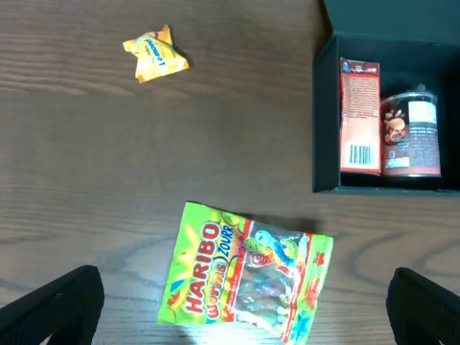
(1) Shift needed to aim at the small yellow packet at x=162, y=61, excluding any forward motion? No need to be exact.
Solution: Move the gripper 10 cm left and 3 cm up.
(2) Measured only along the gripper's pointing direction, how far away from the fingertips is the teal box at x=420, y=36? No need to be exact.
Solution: 33 cm.
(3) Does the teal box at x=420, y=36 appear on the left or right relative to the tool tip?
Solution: That's right.
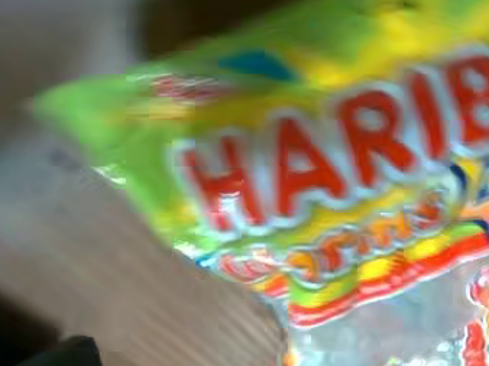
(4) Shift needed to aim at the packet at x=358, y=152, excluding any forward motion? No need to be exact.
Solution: Move the gripper 1 cm right and 3 cm up.
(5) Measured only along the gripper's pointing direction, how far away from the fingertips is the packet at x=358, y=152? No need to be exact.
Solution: 3 cm.
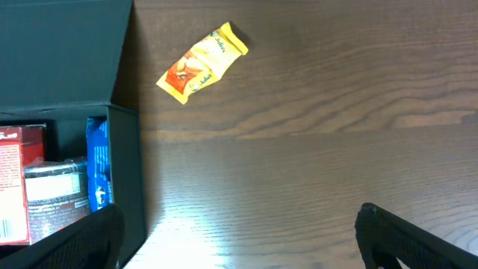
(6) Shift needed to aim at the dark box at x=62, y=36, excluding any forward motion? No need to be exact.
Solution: Move the gripper 23 cm left and 6 cm up.
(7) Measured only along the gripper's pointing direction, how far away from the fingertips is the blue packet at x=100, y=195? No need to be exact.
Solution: 16 cm.
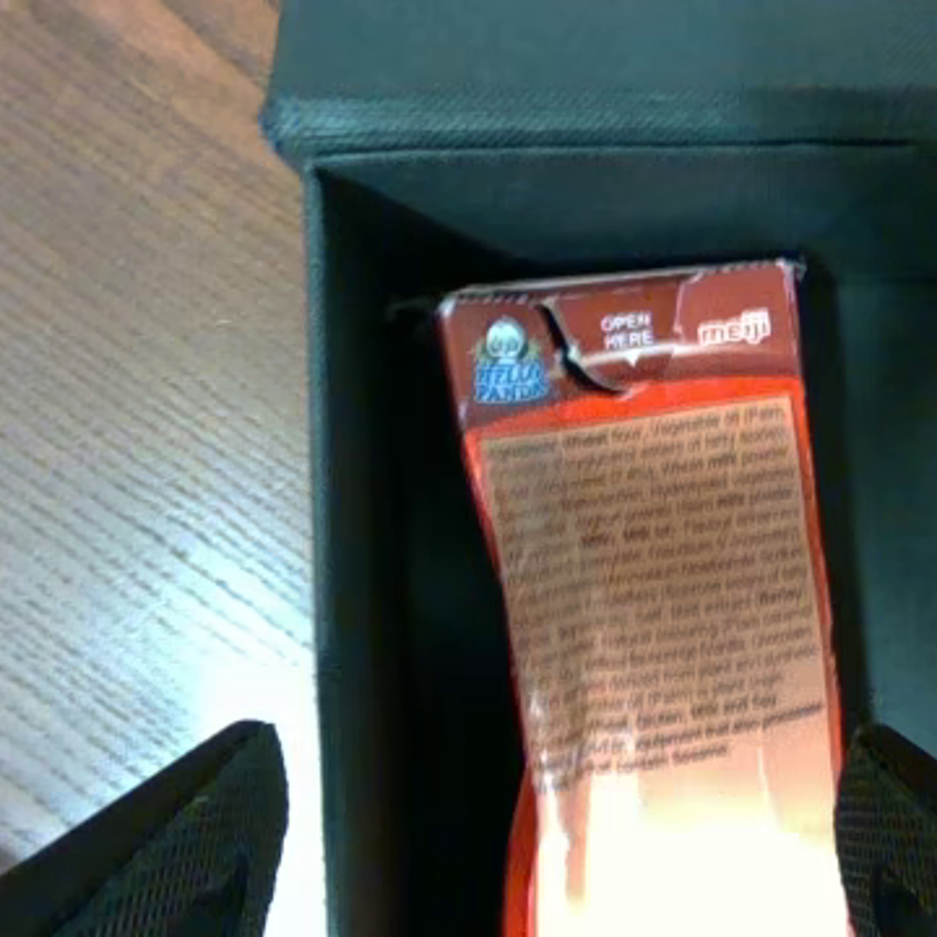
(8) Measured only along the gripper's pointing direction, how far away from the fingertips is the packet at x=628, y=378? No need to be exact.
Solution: 6 cm.
